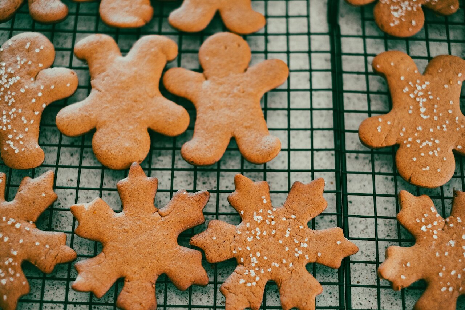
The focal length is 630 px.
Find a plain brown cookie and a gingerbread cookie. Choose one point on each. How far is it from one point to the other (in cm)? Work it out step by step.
Plain brown cookie: pixel (124, 99), depth ~ 40.7 cm
Gingerbread cookie: pixel (139, 242), depth ~ 38.7 cm
Difference across the image ~ 9.1 cm
Depth difference = 40.7 - 38.7 = 2.0 cm
Straight-line distance = sqrt(difference across the image**2 + depth difference**2) = sqrt(9.1**2 + 2.0**2) = 9.3 cm
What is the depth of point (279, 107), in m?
0.43
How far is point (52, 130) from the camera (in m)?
0.42
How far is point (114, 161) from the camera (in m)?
0.40
